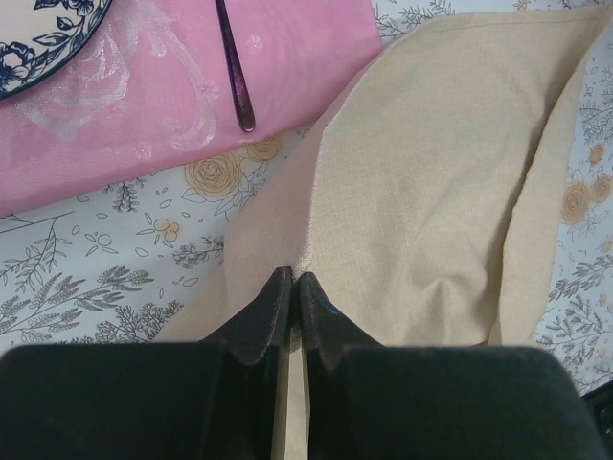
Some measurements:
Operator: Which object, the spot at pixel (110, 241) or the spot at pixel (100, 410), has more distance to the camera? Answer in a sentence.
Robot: I'd go with the spot at pixel (110, 241).
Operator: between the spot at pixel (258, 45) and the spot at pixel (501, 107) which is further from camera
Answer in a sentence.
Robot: The spot at pixel (501, 107) sits farther back.
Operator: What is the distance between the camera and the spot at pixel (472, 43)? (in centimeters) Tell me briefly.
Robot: 31.3 centimetres.
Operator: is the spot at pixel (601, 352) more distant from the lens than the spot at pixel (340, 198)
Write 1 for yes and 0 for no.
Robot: 1
